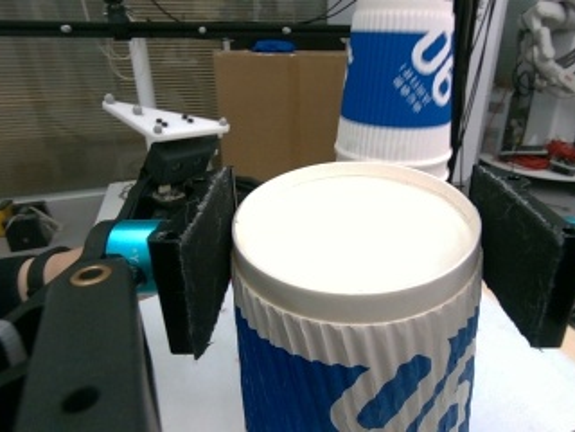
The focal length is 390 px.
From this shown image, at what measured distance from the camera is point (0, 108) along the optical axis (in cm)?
214.9

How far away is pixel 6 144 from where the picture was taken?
222.8 cm

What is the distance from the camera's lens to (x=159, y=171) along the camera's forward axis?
0.288m

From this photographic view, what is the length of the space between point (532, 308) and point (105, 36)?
1.225 m

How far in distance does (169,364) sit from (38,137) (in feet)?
7.433

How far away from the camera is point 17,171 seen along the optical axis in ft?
7.558

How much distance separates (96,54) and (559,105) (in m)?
2.980

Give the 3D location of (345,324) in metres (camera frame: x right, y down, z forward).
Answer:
(0.011, 0.021, 0.074)

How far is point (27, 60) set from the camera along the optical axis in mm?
2091

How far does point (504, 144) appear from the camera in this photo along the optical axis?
2875 mm

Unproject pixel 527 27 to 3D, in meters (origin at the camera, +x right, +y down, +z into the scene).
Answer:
(1.533, -1.202, 2.352)

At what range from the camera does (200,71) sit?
2.285 meters

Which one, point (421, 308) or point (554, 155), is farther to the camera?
point (554, 155)

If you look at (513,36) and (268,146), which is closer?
(268,146)

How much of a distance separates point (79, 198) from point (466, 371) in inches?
104.53

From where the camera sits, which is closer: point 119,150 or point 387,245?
point 387,245

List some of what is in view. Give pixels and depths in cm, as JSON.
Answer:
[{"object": "cup", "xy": [358, 297], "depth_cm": 7.2}]

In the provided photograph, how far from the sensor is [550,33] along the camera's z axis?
2.385 m
